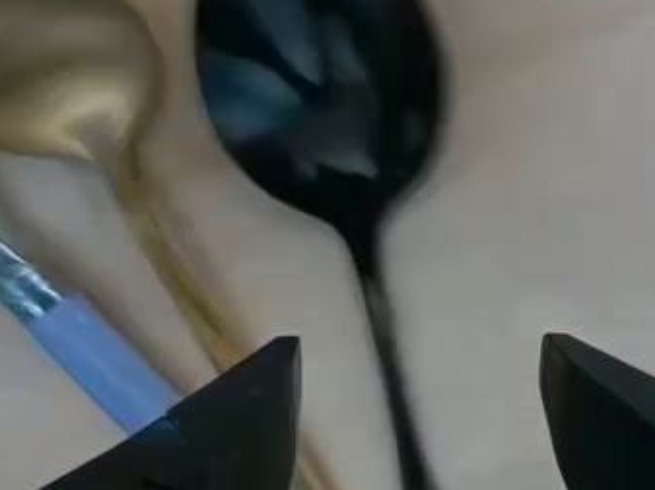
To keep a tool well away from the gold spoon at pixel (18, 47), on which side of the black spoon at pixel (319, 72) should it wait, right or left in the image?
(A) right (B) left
(A) right
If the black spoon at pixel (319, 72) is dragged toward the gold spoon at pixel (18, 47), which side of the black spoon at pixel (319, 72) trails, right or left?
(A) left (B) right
(B) right
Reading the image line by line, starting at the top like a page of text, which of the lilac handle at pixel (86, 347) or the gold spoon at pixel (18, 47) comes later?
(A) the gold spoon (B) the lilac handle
(B) the lilac handle
